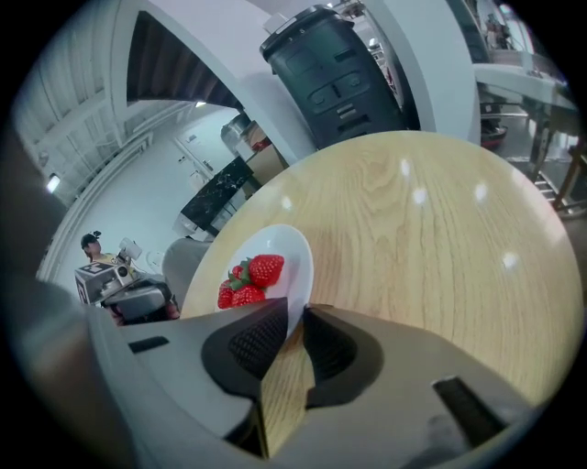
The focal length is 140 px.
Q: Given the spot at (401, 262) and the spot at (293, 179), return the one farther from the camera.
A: the spot at (293, 179)
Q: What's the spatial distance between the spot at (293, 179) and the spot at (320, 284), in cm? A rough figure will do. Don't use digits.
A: twenty-five centimetres
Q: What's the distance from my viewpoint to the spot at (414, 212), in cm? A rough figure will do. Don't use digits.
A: ten centimetres
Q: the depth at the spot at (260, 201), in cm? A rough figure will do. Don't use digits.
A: thirty-three centimetres
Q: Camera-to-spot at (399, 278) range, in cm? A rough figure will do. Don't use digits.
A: eight centimetres
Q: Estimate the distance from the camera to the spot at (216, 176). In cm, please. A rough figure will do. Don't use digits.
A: sixty-six centimetres
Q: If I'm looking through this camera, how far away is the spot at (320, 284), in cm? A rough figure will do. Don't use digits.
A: eleven centimetres
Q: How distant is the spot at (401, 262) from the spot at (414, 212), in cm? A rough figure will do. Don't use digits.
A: five centimetres
